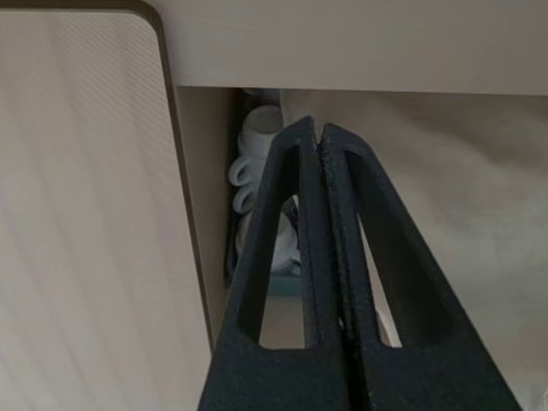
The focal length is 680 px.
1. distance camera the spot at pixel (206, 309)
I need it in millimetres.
690 millimetres
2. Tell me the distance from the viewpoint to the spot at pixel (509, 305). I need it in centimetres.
76.7 centimetres
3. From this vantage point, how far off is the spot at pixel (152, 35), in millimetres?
431 millimetres
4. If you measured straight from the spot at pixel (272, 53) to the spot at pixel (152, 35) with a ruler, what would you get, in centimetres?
8.1 centimetres
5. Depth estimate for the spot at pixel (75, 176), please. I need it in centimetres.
53.7 centimetres
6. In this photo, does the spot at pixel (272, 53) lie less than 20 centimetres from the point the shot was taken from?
no
